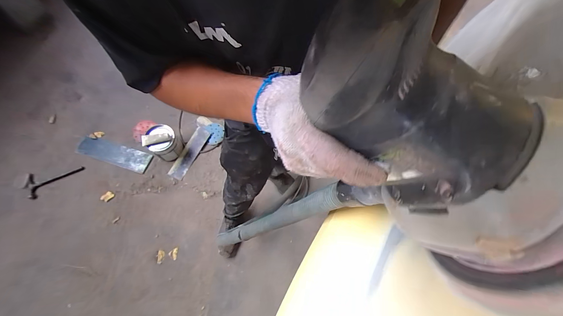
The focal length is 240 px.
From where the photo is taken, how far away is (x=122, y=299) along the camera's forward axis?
93.0cm

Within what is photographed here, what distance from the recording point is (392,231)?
0.291 m

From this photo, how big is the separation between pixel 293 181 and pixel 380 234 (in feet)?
2.614

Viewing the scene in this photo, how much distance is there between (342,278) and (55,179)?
1409 millimetres

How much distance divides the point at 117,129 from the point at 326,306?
1.225 m

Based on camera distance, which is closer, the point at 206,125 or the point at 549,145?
the point at 549,145

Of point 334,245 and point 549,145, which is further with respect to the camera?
point 334,245

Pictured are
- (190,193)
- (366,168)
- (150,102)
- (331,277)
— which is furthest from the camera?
(150,102)

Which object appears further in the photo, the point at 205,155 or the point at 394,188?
the point at 205,155

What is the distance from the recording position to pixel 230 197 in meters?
0.830

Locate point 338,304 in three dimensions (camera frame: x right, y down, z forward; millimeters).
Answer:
(67, 172, 287)

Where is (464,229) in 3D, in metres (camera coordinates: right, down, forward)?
(0.097, 0.038, 0.129)

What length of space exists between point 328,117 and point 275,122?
77 mm

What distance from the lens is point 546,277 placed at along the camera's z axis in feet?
0.383

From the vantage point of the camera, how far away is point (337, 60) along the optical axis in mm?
105

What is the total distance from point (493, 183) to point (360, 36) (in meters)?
0.095

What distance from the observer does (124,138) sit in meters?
1.152

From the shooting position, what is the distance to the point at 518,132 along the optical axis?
0.386ft

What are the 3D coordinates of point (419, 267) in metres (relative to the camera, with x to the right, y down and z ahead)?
(0.120, 0.095, 0.211)

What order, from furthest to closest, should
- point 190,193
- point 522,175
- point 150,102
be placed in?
point 150,102 → point 190,193 → point 522,175

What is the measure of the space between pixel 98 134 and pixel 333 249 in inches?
48.08

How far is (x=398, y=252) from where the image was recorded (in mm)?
257

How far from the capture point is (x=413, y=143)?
122 millimetres
